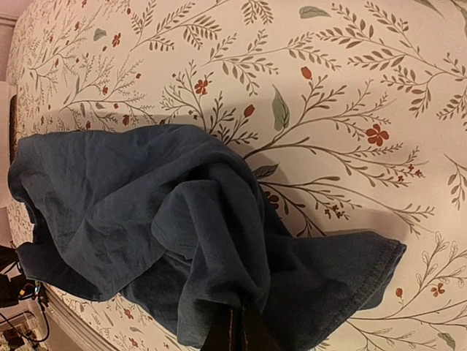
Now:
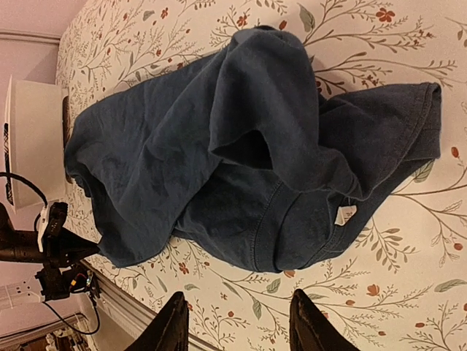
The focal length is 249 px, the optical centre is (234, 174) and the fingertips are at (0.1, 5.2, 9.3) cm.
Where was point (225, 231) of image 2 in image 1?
[167, 314]
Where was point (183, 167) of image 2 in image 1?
[125, 243]
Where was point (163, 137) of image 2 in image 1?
[104, 221]
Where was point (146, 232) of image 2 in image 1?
[90, 282]
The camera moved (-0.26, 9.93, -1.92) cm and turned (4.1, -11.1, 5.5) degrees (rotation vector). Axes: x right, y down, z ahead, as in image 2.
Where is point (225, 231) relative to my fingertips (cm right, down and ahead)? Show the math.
In image 1: (167, 314)
Lens distortion: too large to triangulate
Estimated depth ≈ 21.5 cm
Right of the camera = (x - centre x) · depth / focal length = (225 - 234) · 21.5 / 249 = -0.8 cm
Down from the camera = (y - centre y) · depth / focal length = (231 - 174) · 21.5 / 249 = 4.9 cm
From the fingertips = (right, down, depth) - fingertips = (-0.8, 4.9, 21.5) - (0.1, 5.2, 9.3) = (-0.9, -0.3, 12.2) cm
Is that point where the fingertips would close? no
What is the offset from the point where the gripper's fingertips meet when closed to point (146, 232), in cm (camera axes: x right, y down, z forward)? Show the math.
In image 1: (90, 282)
Lens distortion: too large to triangulate
Estimated depth ≈ 31.0 cm
Right of the camera ≈ -11.7 cm
Down from the camera ≈ 7.8 cm
From the fingertips = (right, down, depth) - fingertips = (-11.7, 7.8, 31.0) - (0.1, 5.2, 9.3) = (-11.8, 2.6, 21.7) cm
Is that point where the fingertips would close? no
